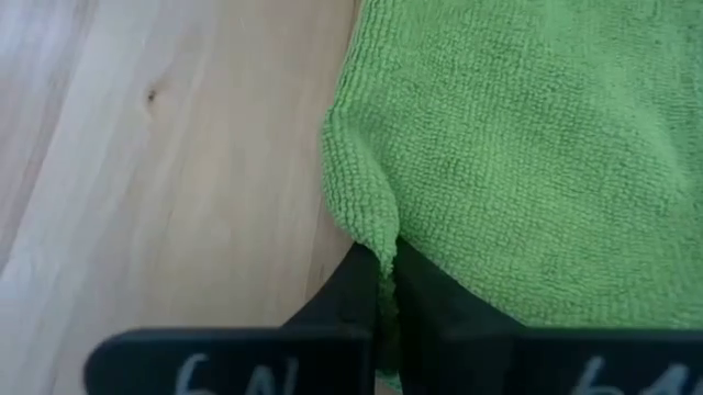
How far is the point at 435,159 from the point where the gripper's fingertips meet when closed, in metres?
0.034

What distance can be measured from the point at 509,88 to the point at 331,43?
0.193ft

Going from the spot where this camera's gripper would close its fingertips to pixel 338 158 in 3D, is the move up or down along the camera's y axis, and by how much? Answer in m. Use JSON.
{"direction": "up", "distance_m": 0.029}

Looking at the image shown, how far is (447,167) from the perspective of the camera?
109 millimetres

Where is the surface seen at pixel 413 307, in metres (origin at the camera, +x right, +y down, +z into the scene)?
(0.013, 0.023, 0.077)

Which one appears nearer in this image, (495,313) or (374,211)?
(495,313)

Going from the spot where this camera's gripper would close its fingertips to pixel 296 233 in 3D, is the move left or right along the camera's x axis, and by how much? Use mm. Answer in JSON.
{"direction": "left", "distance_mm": 25}

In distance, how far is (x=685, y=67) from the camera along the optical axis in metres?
0.123

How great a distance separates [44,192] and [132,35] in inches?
2.04

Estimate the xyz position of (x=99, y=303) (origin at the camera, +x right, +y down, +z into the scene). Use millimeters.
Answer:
(-65, 27, 92)

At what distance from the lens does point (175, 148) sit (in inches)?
3.95

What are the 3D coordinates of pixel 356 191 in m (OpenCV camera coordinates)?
(0.002, -0.002, 0.097)

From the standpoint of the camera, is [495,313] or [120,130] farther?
[120,130]

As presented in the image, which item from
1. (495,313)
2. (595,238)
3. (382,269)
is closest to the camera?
(495,313)

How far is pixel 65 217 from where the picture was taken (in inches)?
3.80

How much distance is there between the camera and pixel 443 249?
0.105 meters

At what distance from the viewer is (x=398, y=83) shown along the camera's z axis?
0.111m

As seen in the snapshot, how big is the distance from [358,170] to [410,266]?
0.098ft

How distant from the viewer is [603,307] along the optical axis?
10.8 cm

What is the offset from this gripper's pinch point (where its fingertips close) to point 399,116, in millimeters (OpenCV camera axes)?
(5, -44, 1)

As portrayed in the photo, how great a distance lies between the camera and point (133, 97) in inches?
4.06

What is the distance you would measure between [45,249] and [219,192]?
4.8 centimetres

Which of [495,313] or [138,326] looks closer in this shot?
[495,313]

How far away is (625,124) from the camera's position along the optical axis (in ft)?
0.377

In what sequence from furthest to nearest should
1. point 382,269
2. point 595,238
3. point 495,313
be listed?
point 595,238 → point 382,269 → point 495,313
